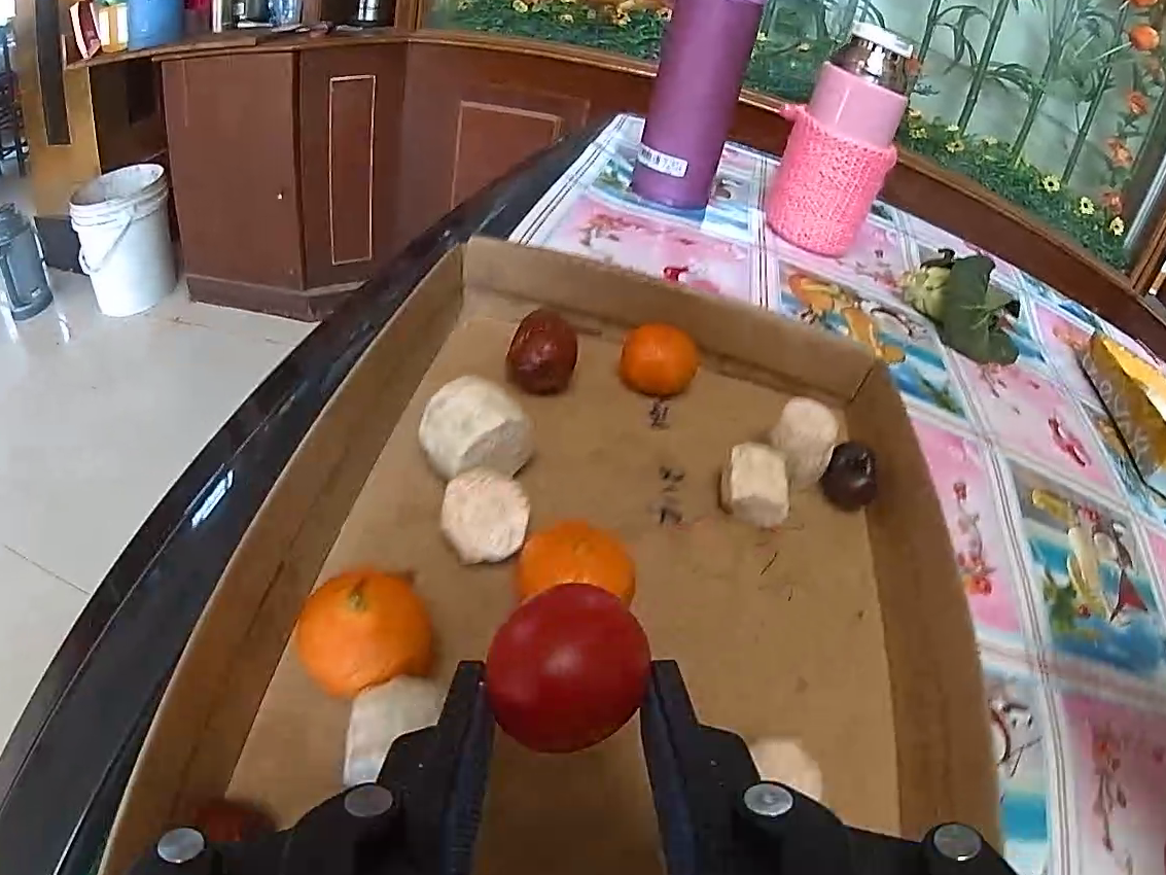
Input: With only the camera's flash as light, would the pale chunk at [470, 426] receive less flash light than the red tomato at [568, 663]?
Output: Yes
Input: First claim: the pale chunk at [470, 426] is nearer the camera than the red tomato at [568, 663]. Second claim: the red tomato at [568, 663] is nearer the camera than the pale chunk at [470, 426]. Which is true, the second claim or the first claim?
Output: The second claim
Input: If each were laid down on its own shelf, which would need the shorter shelf, the white bucket at [121, 225] or the red tomato at [568, 663]?
Output: The red tomato
Input: When carrying the red tomato at [568, 663] past obstacles, does the arm need less clearance than with the white bucket at [121, 225]?
Output: Yes
Input: For a person standing where the camera is and facing the same way, which hand, right or left, is farther from the white bucket at [121, 225]?
Output: Right
